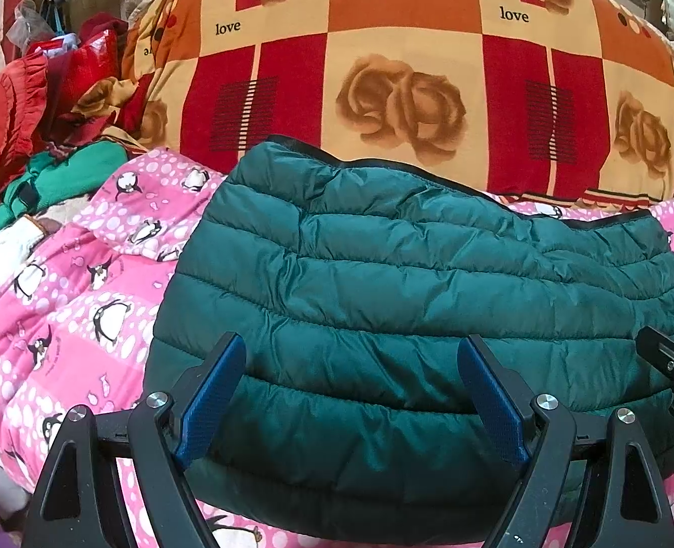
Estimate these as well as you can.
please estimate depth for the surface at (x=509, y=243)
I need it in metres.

0.177 m

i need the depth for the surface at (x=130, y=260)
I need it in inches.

12.8 in

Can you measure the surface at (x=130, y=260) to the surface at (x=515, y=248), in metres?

0.401 m

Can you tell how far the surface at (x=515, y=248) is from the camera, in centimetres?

17.4 cm

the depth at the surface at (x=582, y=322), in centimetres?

13.1 cm

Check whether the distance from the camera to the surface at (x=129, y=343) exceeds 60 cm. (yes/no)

no

